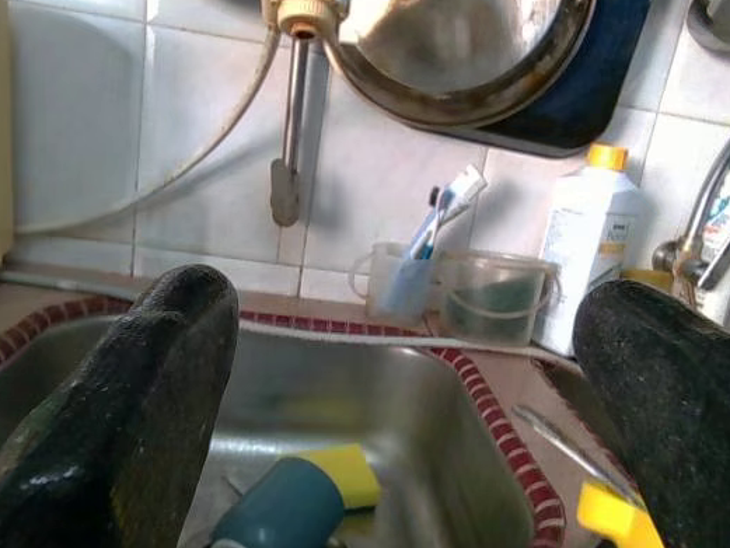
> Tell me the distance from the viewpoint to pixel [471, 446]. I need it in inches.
19.5 inches
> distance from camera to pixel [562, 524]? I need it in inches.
14.0 inches
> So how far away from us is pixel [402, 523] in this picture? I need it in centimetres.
55.6 centimetres
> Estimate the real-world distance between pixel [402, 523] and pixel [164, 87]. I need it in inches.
20.3 inches
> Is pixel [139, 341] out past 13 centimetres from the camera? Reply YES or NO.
NO
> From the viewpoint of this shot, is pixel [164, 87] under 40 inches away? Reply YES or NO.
YES
